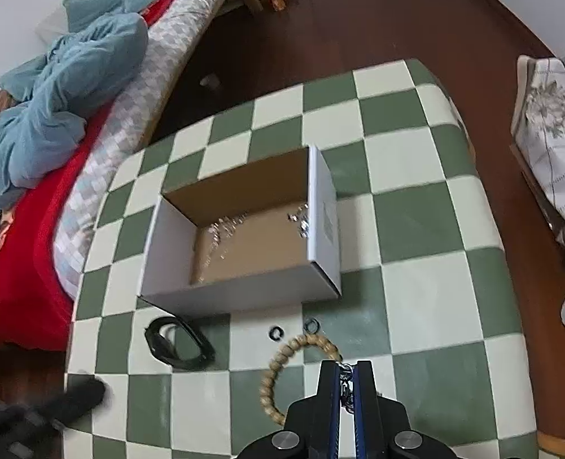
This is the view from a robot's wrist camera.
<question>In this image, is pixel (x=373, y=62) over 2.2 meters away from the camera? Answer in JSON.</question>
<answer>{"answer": false}</answer>
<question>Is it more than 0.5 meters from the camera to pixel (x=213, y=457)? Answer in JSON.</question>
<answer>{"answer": false}</answer>
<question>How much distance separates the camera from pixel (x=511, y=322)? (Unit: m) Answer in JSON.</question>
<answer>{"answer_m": 0.23}</answer>
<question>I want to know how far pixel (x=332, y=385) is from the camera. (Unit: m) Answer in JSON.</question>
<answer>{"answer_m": 0.10}</answer>
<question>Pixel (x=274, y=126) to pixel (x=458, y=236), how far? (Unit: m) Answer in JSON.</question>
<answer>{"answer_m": 0.29}</answer>
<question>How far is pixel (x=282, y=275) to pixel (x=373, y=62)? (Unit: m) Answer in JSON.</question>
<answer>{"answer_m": 1.22}</answer>
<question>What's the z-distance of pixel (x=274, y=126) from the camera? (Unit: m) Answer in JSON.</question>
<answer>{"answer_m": 0.47}</answer>
